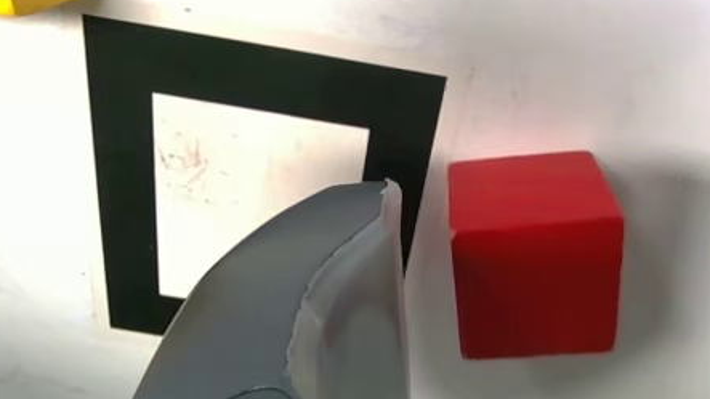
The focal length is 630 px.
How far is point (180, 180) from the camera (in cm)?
18.6
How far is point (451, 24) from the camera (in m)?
0.159
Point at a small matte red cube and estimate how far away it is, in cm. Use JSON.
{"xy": [537, 221], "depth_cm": 13.2}
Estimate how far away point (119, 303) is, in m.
0.212
